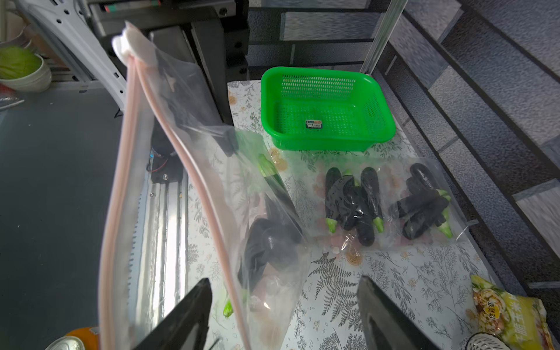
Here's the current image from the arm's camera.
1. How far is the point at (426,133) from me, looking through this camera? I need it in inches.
About 25.3 in.
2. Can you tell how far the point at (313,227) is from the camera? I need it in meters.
About 0.492 m.
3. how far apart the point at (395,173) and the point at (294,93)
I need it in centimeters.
About 40.2 cm.
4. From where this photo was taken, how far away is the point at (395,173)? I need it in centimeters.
About 59.7 cm.
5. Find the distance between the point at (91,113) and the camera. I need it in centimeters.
About 57.1 cm.
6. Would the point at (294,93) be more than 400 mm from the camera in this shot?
Yes.
